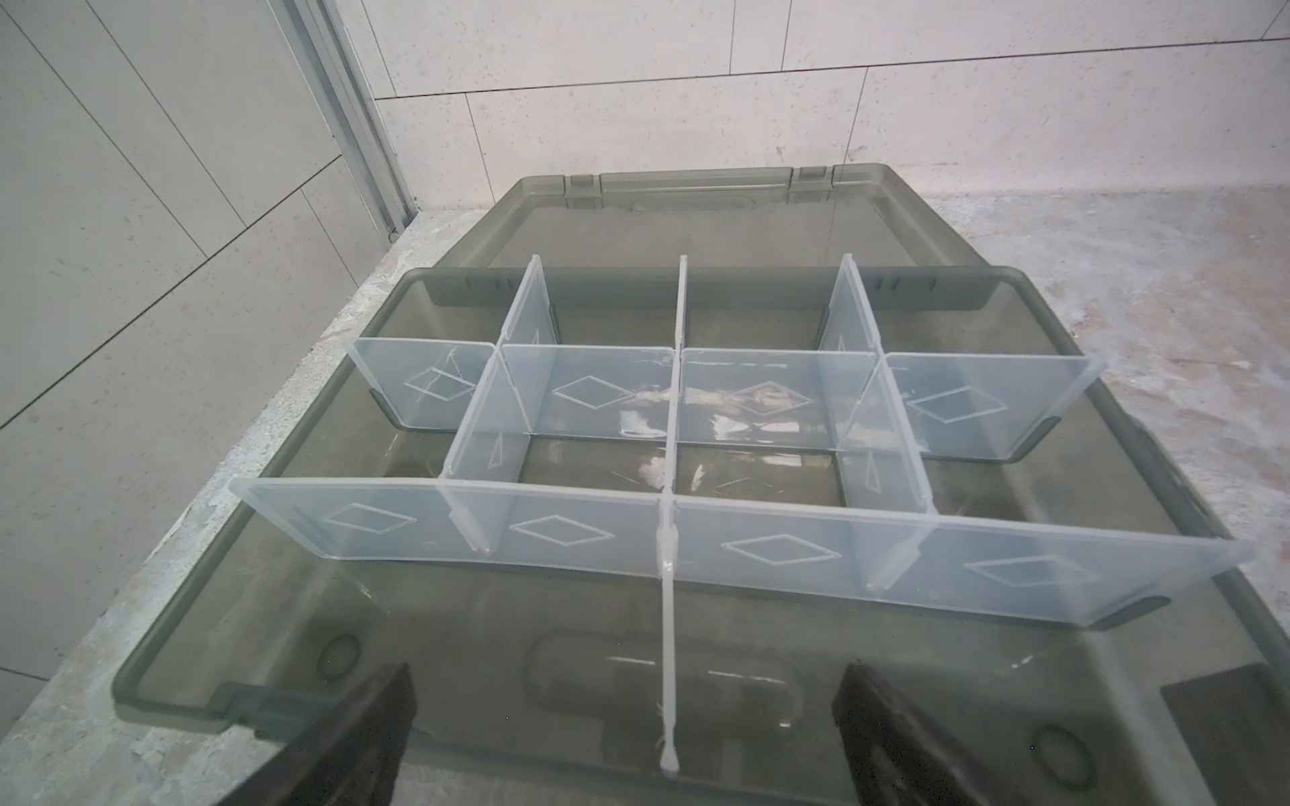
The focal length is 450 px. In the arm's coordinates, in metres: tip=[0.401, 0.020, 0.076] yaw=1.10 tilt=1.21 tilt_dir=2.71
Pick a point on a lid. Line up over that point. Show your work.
Lid: at (697, 230)
Spot straight below the gripper: (639, 749)
Error right in the image ≈ 0.054 m
Error up in the image ≈ 0.310 m
Image right, in the arm's axes = (cos(yaw), sin(yaw)) = (cos(1.10), sin(1.10)) = (0.454, 0.891)
Image up, in the arm's axes = (-sin(yaw), cos(yaw)) = (-0.891, 0.454)
Move = error right × image right + error up × image up = 0.054 × (0.454, 0.891) + 0.310 × (-0.891, 0.454) = (-0.252, 0.189) m
Target = tip + move = (0.401, 0.020) + (-0.252, 0.189) = (0.149, 0.209) m
Distance to move = √((-0.252)² + 0.189²) = 0.315 m
Lined up to begin with (within 0.02 m)? 0.315 ≥ 0.02, so no
